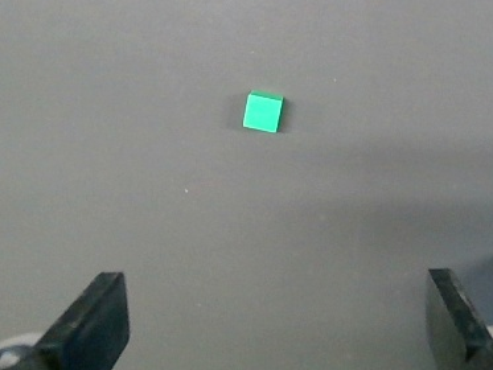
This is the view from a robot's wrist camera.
**Question:** Sideways and up-down adjustment to point the claw at the green cube, in cm?
**Answer:** left: 4.2 centimetres, up: 3.3 centimetres

**Question:** How much does the wrist need to advance for the fingertips to be even with the green cube, in cm?
**Answer:** 39.8 centimetres

